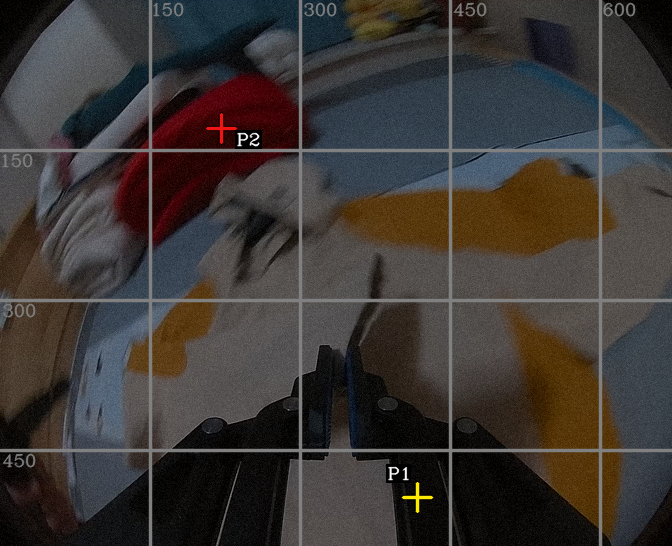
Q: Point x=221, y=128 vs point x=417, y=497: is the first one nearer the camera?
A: no
